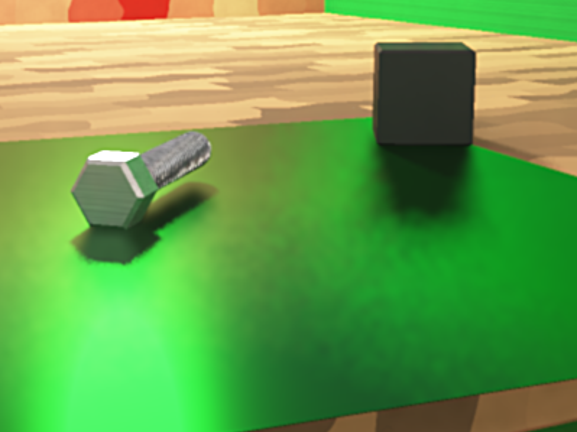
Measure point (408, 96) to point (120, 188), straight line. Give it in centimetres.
20 cm
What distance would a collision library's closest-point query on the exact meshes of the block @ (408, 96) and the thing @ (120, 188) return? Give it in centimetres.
11 cm
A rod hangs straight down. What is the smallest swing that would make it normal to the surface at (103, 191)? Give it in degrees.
90 degrees
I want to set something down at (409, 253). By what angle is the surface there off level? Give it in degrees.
0 degrees
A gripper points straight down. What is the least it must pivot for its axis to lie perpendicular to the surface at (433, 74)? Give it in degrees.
90 degrees
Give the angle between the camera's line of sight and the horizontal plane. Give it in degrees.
14 degrees
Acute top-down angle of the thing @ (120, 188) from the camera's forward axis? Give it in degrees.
15 degrees
